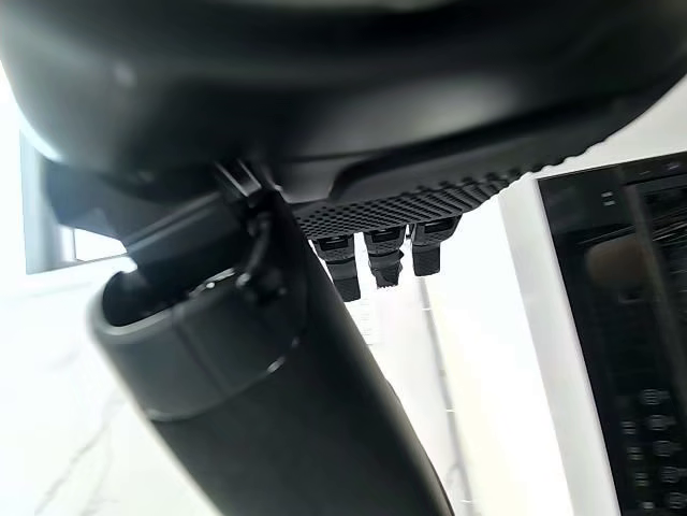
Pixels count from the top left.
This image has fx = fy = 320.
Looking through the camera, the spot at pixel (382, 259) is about 0.154 meters away.
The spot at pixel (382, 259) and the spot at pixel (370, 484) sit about 0.102 meters from each other.
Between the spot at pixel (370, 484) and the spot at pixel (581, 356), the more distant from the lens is the spot at pixel (581, 356).
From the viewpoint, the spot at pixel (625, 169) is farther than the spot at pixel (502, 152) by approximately 0.264 meters.
